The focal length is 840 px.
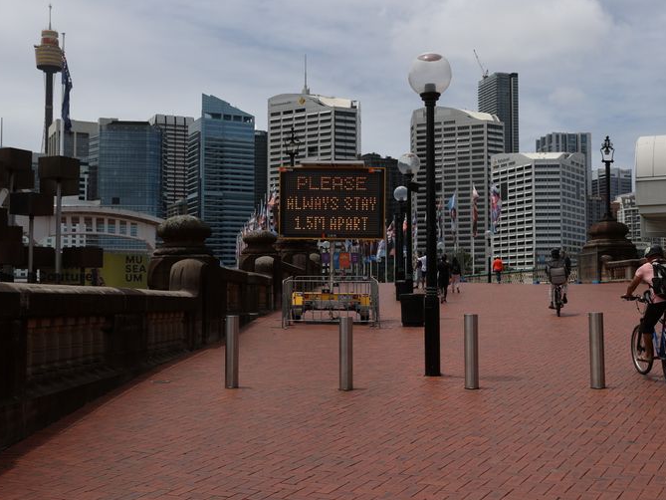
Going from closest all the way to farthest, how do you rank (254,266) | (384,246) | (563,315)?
(563,315) → (254,266) → (384,246)

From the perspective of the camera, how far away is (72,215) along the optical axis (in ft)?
236

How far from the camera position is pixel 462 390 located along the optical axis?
31.3 ft

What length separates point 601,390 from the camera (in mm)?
9316

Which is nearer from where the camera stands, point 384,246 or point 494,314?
point 494,314

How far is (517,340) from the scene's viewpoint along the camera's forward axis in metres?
15.0

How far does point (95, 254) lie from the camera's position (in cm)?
1619

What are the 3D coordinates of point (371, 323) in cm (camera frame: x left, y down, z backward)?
(-88, 165, -1889)

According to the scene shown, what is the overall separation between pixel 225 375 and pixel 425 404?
2688 millimetres

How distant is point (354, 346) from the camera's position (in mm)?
14437

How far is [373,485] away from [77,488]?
6.73ft

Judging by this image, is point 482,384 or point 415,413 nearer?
point 415,413

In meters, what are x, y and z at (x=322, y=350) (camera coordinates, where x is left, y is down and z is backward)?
(0.18, 1.66, -13.93)

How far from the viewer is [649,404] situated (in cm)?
839

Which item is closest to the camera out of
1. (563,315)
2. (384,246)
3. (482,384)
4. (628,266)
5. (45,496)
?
(45,496)

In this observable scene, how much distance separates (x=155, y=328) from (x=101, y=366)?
2.35 metres

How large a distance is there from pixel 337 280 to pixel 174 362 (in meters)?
7.15

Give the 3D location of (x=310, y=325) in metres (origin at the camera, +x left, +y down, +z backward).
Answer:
(0.52, 1.71, -19.08)

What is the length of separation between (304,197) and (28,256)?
234 inches

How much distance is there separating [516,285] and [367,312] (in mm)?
22245

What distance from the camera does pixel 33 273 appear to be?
19.4m

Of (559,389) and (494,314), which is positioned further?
(494,314)

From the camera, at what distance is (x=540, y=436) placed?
710cm
